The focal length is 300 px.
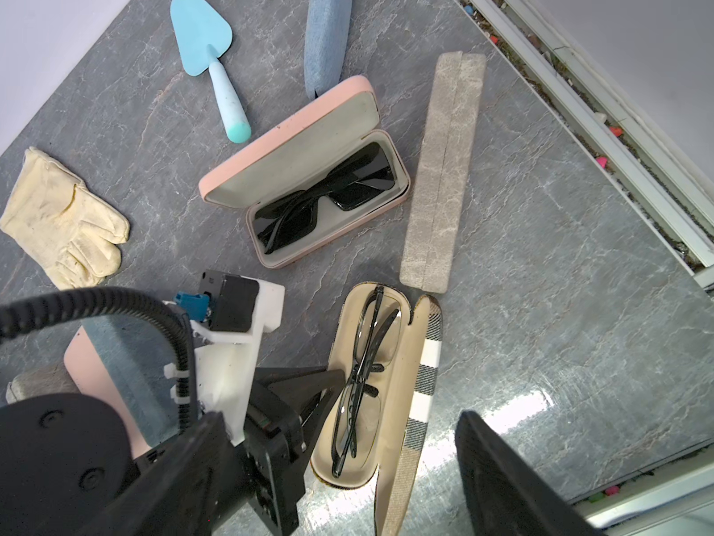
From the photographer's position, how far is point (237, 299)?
0.153 metres

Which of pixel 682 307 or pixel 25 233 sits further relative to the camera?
pixel 25 233

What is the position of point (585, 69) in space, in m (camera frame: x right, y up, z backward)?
(0.188, 0.154, -0.259)

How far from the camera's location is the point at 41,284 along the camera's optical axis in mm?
398

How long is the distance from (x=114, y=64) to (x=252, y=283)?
1.486 feet

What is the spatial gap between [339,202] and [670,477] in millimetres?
314

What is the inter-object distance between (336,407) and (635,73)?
0.344m

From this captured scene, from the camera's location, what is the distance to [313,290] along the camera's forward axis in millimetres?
301

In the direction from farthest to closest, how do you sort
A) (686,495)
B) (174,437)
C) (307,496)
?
(307,496) > (686,495) > (174,437)

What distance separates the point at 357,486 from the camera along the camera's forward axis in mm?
250

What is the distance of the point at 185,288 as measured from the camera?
337 mm

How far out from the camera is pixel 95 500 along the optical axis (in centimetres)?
9.9

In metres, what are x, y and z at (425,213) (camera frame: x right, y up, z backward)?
(0.047, 0.036, -0.212)

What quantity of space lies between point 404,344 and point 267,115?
26.7cm

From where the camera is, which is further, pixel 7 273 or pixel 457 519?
pixel 7 273

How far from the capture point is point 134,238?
359 millimetres

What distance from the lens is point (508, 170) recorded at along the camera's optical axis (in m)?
0.264

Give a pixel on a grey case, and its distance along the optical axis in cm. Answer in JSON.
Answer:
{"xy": [438, 171], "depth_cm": 21.2}
